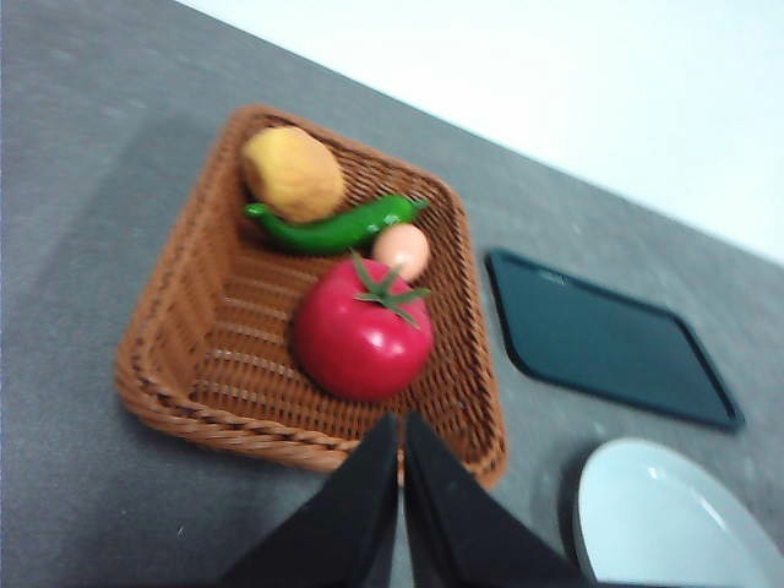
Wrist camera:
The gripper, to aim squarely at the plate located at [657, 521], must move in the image down.
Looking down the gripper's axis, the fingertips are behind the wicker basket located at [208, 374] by 17 cm.
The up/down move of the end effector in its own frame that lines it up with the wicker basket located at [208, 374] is 8 cm down.
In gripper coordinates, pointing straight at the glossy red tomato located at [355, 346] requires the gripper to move down.
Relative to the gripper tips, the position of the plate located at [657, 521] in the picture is lower.
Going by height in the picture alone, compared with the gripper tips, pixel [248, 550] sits lower.
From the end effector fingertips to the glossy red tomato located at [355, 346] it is 17 cm.
